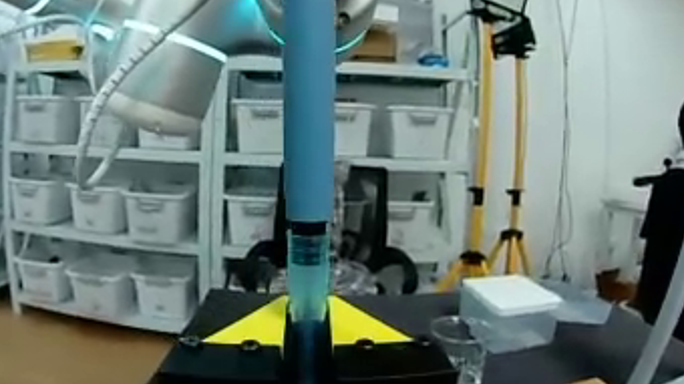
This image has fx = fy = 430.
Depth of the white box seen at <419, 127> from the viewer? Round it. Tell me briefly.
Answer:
1.8 m, roughly.
